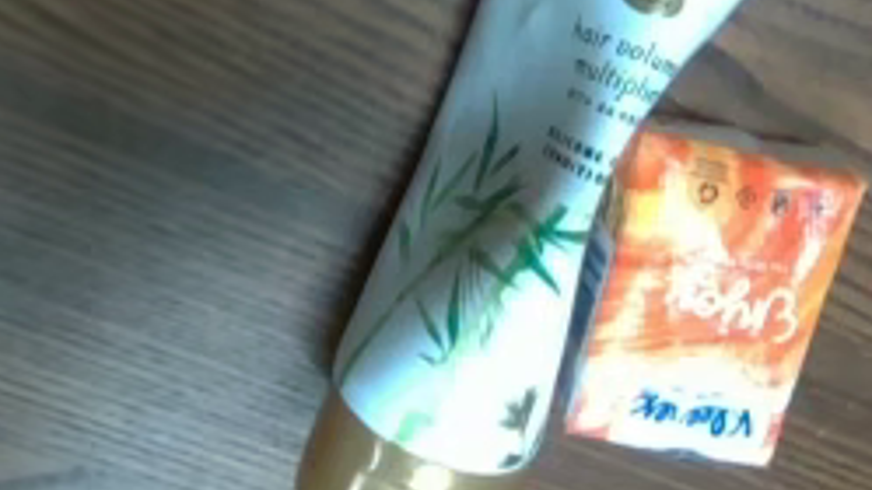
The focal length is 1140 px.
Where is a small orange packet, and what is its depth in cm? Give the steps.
Location: (726, 218)
Endpoints: (650, 449), (753, 140)
Size in pixels = √((753 − 650)² + (449 − 140)²) = 326 px
True size ≈ 7.5 cm
Distance = focal length × true size ÷ size in pixels = 1140 × 7.5 ÷ 326 = 26.2 cm
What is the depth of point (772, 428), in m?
0.263
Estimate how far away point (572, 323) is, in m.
0.250
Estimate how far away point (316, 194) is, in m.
0.265
